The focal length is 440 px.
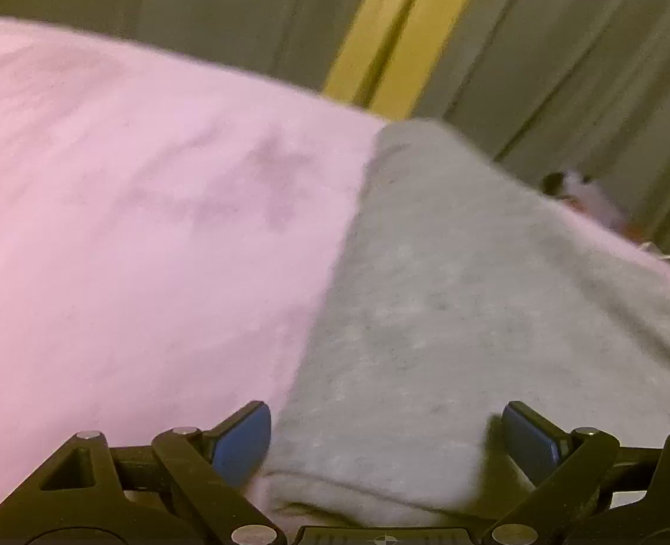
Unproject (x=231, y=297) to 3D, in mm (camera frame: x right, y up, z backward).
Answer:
(-53, -12, -219)

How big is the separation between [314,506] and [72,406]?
0.104m

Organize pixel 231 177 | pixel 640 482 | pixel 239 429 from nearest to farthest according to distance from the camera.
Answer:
1. pixel 640 482
2. pixel 239 429
3. pixel 231 177

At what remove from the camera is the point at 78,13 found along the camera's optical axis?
966 millimetres

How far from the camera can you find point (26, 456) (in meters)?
0.128

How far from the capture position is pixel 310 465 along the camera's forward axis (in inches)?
5.54

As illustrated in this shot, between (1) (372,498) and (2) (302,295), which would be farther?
(2) (302,295)

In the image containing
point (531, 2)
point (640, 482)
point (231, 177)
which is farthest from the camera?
point (531, 2)

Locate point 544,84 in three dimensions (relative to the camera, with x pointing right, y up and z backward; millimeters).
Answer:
(543, 517, -1014)

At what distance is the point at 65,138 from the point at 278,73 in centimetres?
91.9

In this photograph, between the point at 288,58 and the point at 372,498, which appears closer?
the point at 372,498

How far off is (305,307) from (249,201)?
0.086m

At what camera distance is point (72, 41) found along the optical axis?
1.273ft

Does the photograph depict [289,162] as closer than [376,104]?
Yes

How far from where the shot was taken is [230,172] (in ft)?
0.951

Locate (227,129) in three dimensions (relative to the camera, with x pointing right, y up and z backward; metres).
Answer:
(-0.085, 0.111, -0.324)

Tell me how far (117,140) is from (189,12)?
0.938m

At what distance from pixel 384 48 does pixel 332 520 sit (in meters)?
1.102

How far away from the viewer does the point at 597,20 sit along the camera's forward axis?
2.843ft

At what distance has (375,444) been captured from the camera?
0.477 ft

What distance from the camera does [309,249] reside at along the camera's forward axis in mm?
266

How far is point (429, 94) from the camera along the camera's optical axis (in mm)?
1045

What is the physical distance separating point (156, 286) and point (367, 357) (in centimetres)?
11.1
